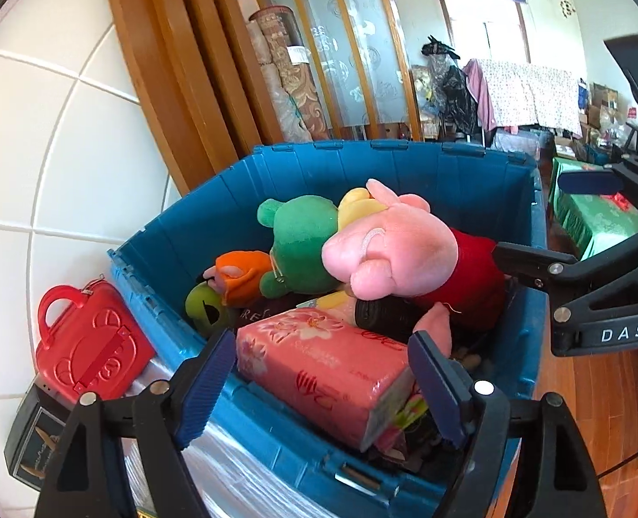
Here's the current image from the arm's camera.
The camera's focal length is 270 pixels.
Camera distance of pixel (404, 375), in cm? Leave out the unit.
15.1

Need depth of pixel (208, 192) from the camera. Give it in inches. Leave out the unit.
20.7

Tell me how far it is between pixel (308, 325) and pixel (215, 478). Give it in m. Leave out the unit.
0.375

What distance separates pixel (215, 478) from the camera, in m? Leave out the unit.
0.315

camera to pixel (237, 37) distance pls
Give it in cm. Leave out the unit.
69.3

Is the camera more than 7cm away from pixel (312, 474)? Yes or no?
yes

